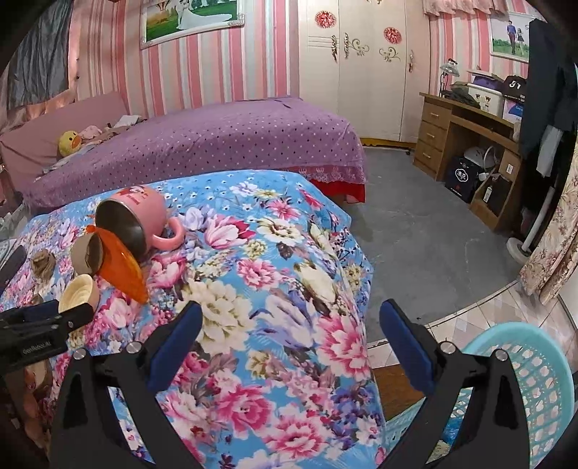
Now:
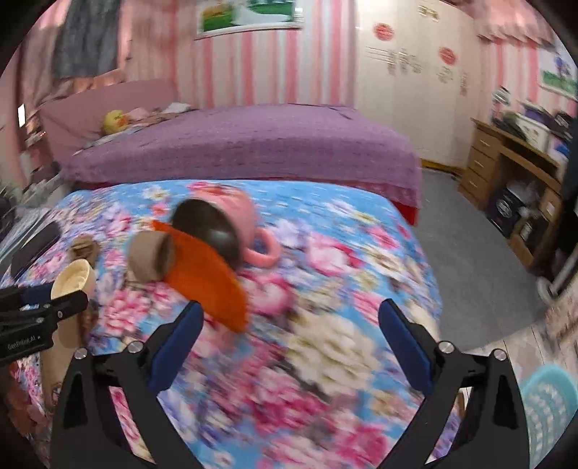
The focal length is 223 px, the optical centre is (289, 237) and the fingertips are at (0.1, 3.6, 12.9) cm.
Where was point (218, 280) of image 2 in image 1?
[128, 265]
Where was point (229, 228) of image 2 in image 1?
[135, 221]
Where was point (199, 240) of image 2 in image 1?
[114, 235]
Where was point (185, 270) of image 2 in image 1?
[109, 261]
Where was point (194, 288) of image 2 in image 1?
[115, 275]
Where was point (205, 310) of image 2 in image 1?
[122, 291]
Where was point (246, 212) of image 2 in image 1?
[150, 205]
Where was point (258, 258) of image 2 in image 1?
[163, 243]
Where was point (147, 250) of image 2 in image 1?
[82, 251]
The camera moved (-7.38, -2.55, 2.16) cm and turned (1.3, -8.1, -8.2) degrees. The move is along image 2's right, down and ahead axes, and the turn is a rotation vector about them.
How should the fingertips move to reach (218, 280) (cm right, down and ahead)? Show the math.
Match in image 1: (128, 265)
Lens distortion: too large to triangulate
Depth by eye: about 15.5 cm
Right of the camera: about -5.2 cm
Down from the camera: about 3.2 cm
Offset = (right, down, depth) - fingertips = (-5.2, 3.2, 15.5) - (0.1, 3.6, 12.9) = (-5.3, -0.4, 2.6) cm
If I closed now, would that point be between the fingertips? no
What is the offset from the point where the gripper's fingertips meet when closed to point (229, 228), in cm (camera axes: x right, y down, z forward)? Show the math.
Match in image 1: (135, 221)
Lens distortion: too large to triangulate
Depth by eye: about 17.3 cm
Right of the camera: about -4.8 cm
Down from the camera: about -0.6 cm
Offset = (right, down, depth) - fingertips = (-4.8, -0.6, 17.3) - (0.1, 3.6, 12.9) = (-4.9, -4.2, 4.4) cm
If I closed now, would that point be between the fingertips? no
